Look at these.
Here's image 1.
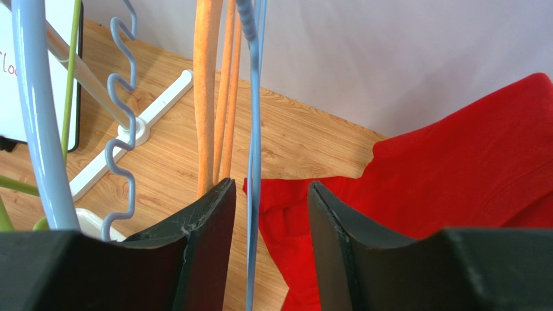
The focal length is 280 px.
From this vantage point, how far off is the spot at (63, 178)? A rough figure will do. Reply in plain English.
Approximately 122 millimetres.
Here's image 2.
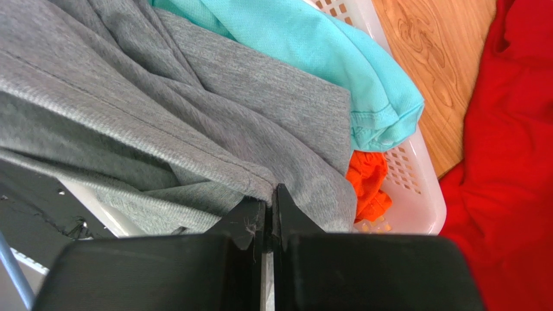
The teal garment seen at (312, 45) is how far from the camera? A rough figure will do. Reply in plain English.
207 millimetres from the camera.
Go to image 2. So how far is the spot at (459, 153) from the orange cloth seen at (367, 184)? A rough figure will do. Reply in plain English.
Around 168 millimetres, point to point.
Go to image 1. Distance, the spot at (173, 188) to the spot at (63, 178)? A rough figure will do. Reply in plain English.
Around 457 millimetres, point to point.
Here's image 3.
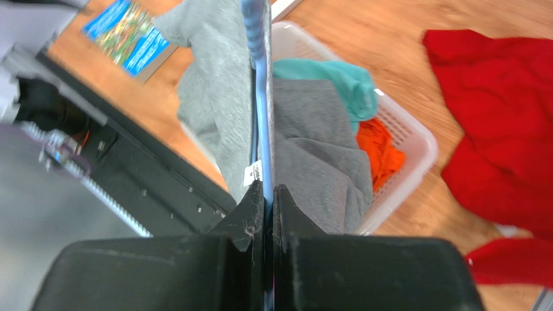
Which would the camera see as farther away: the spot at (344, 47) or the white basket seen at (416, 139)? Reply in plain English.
Farther: the spot at (344, 47)
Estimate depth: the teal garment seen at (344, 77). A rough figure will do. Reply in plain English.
It's 424 millimetres away.
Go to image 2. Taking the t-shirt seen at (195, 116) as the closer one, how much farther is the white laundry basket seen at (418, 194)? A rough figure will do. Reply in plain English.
I'd say 124 millimetres.
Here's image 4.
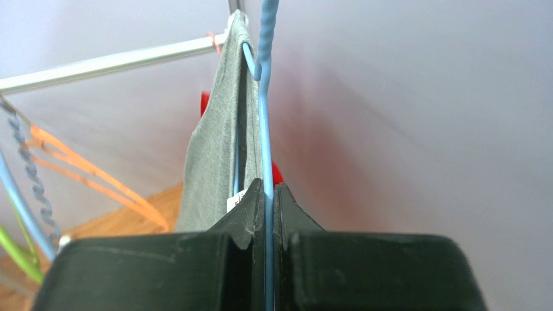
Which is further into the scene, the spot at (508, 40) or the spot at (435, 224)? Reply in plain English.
The spot at (435, 224) lies farther out.
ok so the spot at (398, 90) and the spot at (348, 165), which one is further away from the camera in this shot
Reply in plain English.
the spot at (348, 165)
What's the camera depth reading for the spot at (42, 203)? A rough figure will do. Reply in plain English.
Depth: 756 millimetres.
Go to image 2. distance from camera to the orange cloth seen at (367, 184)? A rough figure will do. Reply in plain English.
That's 306 millimetres.
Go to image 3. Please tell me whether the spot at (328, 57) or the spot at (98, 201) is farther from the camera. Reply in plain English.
My answer is the spot at (98, 201).
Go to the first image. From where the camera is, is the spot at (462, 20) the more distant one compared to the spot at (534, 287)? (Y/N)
Y
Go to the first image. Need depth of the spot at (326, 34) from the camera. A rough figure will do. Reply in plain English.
461 millimetres.
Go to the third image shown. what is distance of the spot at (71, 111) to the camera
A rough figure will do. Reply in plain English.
It's roughly 554 millimetres from the lens.
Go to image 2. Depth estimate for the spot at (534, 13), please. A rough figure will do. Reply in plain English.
300 millimetres or so.
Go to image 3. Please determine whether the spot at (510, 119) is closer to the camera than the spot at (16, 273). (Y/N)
Y
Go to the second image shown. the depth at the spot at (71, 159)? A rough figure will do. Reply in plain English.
Maybe 159 millimetres.
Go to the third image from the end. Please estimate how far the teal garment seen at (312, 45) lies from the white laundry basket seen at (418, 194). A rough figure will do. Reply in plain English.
It's about 184 millimetres.
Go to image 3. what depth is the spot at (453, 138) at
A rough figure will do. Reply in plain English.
Maybe 501 millimetres.
